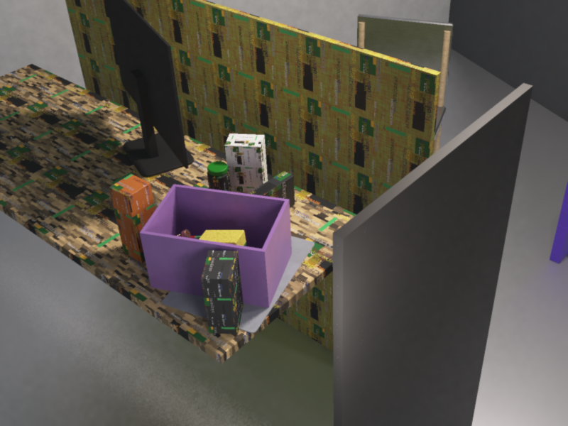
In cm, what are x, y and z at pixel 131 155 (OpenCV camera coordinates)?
(-47.0, -17.9, 223.1)

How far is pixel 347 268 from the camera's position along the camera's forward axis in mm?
1121

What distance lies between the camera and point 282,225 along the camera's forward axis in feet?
5.600

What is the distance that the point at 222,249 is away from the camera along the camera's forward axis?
1.612m

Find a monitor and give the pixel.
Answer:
(149, 91)

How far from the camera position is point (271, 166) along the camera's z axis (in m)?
2.463

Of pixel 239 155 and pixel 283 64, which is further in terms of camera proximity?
pixel 283 64

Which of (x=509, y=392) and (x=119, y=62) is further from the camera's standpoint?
(x=509, y=392)

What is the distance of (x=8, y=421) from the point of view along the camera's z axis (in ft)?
8.432

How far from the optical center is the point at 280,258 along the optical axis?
5.672 feet

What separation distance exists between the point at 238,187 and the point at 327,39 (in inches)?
19.11

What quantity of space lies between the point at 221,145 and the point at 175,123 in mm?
687

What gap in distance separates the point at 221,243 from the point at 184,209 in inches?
10.36

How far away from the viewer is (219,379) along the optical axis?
2679mm

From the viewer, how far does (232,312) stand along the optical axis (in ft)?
5.177

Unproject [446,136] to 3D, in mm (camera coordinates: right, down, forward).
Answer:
(894, -419, 3968)

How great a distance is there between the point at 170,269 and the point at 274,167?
0.843 m

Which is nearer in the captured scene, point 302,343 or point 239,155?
point 239,155
